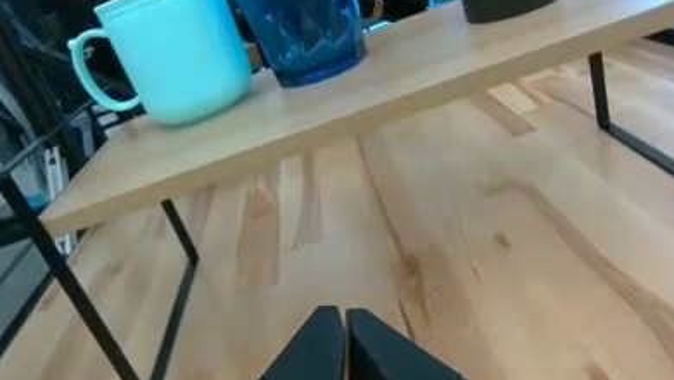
Input: Point (640, 240) from point (419, 356), distance? Report lengths in mm. Answer in a sentence.
Output: The direct distance between point (640, 240) and point (419, 356) works out to 332 millimeters.
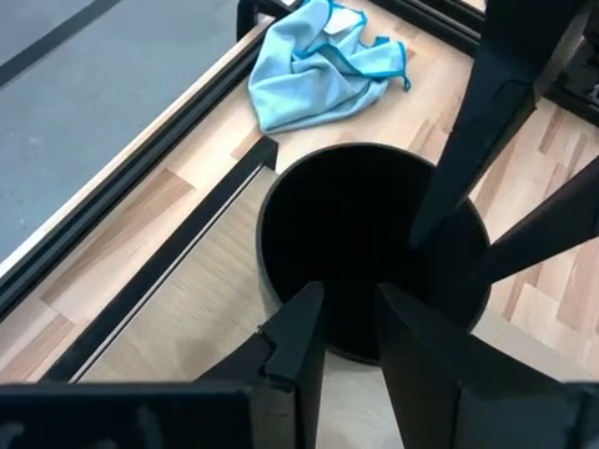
Input: Point (437, 252) from point (285, 120), distance? Report lengths in mm. Answer in a sentence.
Output: The direct distance between point (437, 252) and point (285, 120) works out to 353 millimeters.
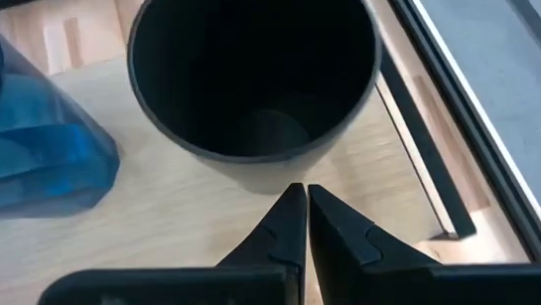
Input: Point (32, 301) from point (146, 221), distance? Report lengths in mm. Answer in a sentence.
Output: The direct distance between point (32, 301) and point (146, 221) works out to 80 millimeters.
